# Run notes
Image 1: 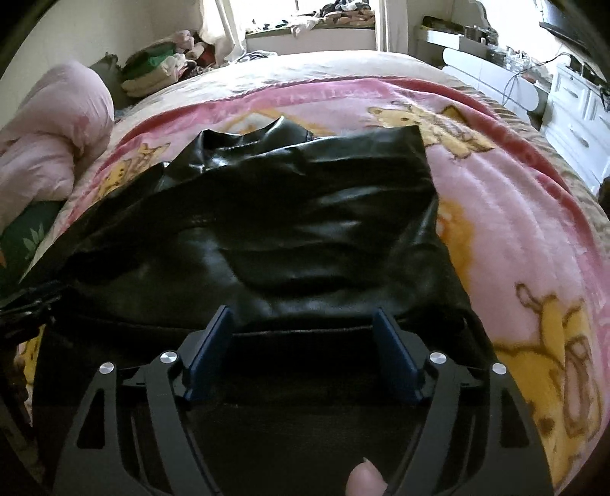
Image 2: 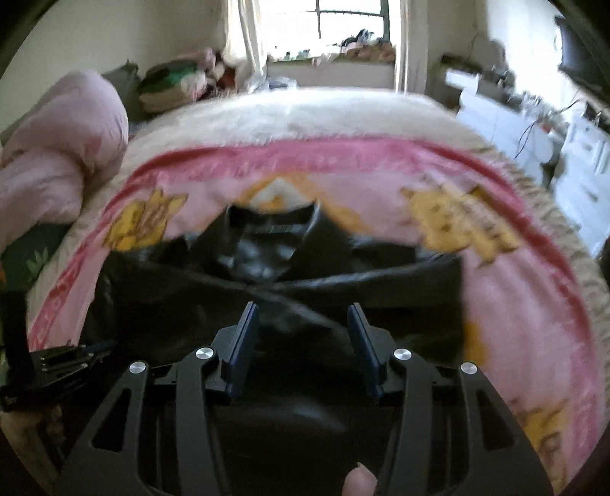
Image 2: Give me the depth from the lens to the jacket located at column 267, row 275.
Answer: 24.9cm.
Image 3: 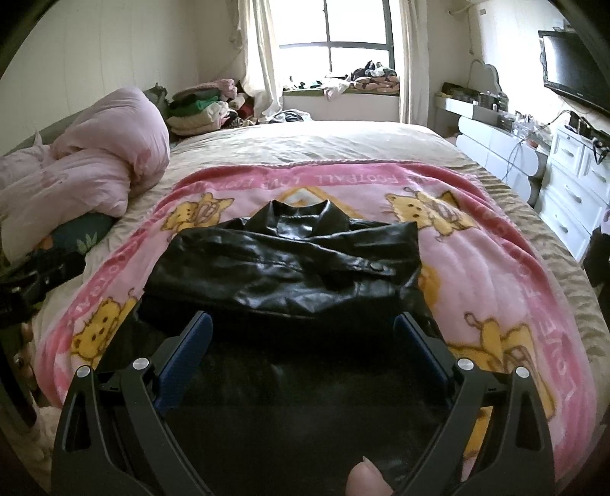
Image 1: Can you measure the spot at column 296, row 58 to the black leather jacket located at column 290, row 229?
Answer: 120.8cm.
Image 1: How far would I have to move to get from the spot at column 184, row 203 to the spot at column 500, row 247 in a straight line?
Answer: 29.6cm.
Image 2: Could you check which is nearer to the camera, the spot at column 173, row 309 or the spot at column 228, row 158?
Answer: The spot at column 173, row 309.
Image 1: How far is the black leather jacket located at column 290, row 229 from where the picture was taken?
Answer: 17.3cm.
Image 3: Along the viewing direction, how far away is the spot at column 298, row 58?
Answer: 233.6cm.
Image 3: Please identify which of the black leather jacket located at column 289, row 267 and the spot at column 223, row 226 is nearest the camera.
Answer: The black leather jacket located at column 289, row 267.
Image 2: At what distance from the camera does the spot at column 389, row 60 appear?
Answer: 173.6cm.
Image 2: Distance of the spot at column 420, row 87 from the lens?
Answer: 179.8cm.
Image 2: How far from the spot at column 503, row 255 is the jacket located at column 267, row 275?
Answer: 32.2cm.
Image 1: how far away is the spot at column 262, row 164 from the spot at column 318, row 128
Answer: 17.3cm.
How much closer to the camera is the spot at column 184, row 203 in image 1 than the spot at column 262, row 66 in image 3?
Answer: 172.3cm.
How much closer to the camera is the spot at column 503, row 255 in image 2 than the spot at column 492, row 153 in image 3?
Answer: 97.2cm.
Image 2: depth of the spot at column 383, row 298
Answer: 18.7cm.
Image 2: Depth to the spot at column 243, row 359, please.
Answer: 8.4cm.
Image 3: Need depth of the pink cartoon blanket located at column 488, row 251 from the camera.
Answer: 33.6cm.
